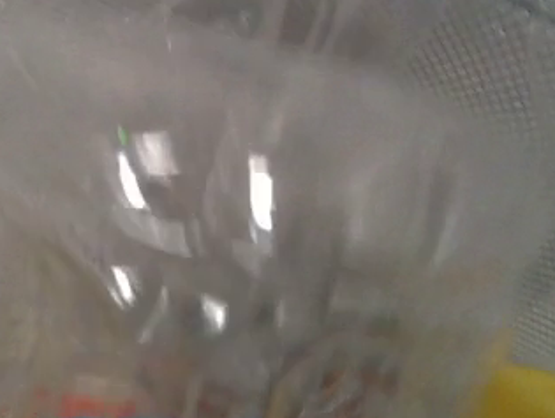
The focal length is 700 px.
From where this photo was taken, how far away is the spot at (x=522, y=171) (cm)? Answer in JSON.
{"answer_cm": 20.8}
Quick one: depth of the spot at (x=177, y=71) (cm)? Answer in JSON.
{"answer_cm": 21.8}
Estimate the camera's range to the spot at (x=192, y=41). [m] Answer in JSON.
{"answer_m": 0.208}
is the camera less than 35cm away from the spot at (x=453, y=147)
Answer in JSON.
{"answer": true}
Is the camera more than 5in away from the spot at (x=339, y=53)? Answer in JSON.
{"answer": true}
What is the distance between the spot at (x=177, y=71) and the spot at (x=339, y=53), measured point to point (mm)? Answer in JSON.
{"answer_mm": 51}
